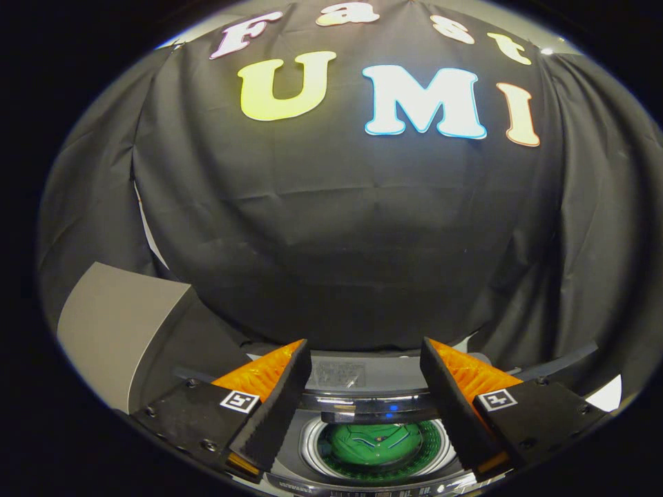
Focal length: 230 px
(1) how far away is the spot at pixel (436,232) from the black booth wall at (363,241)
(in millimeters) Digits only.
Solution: 219
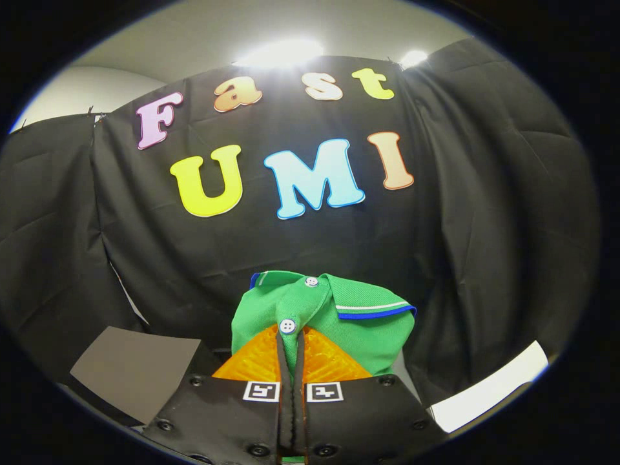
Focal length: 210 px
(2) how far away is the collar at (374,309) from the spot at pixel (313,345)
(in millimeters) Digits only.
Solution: 54
